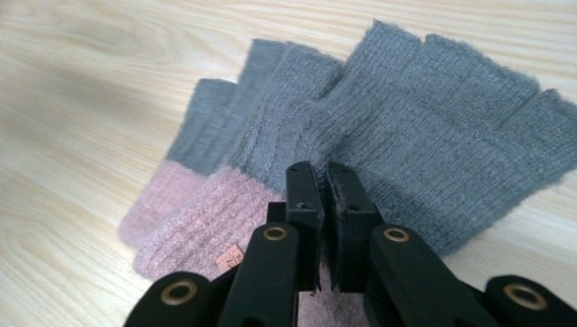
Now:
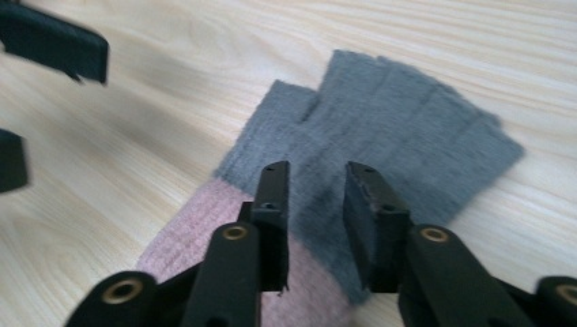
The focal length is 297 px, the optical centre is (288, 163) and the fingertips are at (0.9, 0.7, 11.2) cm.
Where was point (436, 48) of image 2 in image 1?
[334, 34]
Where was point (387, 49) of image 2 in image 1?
[297, 37]
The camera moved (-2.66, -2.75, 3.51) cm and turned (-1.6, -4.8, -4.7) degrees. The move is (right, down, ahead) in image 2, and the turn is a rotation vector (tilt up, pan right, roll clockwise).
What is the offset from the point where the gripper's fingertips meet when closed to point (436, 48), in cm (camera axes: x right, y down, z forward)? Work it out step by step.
In image 1: (334, 34)
Lens distortion: small
With the camera's turn undone = (334, 34) rotated by (1.6, 4.8, 4.7) degrees = (372, 27)
Shift in x = 372 - 436 = -64 px
Pixels from centre = 372 - 288 = 84 px
Depth = (focal length * move right - pixels from centre * move ahead) / shift = (297 * (-2.66) - 84 * 3.51) / (-64) = (-790.02 - 294.84) / (-64) = -1084.86 / (-64) = 17.0 cm
Right of the camera = (x - centre x) * depth / focal length = (436 - 288) * 17.0 / 297 = 8.5 cm
Down from the camera = (y - centre y) * depth / focal length = (48 - 163) * 17.0 / 297 = -6.6 cm
From the fingertips = (right, down, depth) - fingertips = (8.5, -6.6, 17.0) - (0.9, 0.7, 11.2) = (7.6, -7.3, 5.8) cm
Between the fingers? no
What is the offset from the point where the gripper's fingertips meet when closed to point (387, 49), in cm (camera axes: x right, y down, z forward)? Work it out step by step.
In image 1: (297, 37)
Lens distortion: small
With the camera's turn undone = (297, 37) rotated by (1.6, 4.8, 4.7) degrees = (333, 28)
Shift in x = 333 - 387 = -54 px
Pixels from centre = 333 - 288 = 45 px
Depth = (focal length * move right - pixels from centre * move ahead) / shift = (297 * (-2.66) - 45 * 3.51) / (-54) = (-790.02 - 157.95) / (-54) = -947.97 / (-54) = 17.6 cm
Right of the camera = (x - centre x) * depth / focal length = (387 - 288) * 17.6 / 297 = 5.9 cm
Down from the camera = (y - centre y) * depth / focal length = (49 - 163) * 17.6 / 297 = -6.8 cm
From the fingertips = (right, down, depth) - fingertips = (5.9, -6.8, 17.6) - (0.9, 0.7, 11.2) = (5.0, -7.5, 6.4) cm
Between the fingers? no
